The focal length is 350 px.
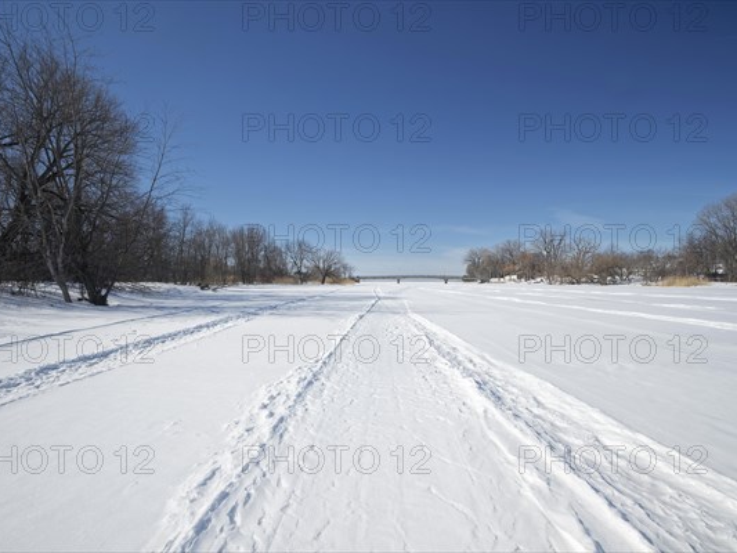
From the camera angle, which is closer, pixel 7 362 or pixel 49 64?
pixel 7 362

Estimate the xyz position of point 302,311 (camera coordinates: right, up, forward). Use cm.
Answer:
(-277, -151, 1490)

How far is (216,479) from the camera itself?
8.27ft

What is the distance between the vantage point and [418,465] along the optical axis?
274 centimetres

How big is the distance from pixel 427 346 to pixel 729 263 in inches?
2661

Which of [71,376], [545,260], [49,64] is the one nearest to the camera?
[71,376]

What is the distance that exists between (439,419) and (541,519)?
1506 millimetres

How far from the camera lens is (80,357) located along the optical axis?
6.10 meters

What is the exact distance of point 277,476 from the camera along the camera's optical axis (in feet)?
8.38

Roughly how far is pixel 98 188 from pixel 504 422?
21.1 metres

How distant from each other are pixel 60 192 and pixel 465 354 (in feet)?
66.7

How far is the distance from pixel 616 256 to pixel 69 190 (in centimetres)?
5875

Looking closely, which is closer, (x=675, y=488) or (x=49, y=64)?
(x=675, y=488)

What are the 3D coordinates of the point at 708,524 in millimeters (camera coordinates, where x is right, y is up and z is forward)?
(2047, -1492, 2041)

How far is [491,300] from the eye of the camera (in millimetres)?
20888

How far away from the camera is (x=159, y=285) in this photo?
3068cm

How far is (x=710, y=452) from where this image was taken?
2848 millimetres

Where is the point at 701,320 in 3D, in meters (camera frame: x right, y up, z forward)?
(9.37, -1.23, 9.55)

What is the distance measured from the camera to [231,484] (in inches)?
96.1

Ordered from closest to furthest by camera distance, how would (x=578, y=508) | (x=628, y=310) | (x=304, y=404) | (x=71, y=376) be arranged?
(x=578, y=508) → (x=304, y=404) → (x=71, y=376) → (x=628, y=310)

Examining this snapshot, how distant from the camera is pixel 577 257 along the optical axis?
5310cm

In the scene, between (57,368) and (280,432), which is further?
(57,368)

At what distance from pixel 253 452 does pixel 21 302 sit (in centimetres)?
1530
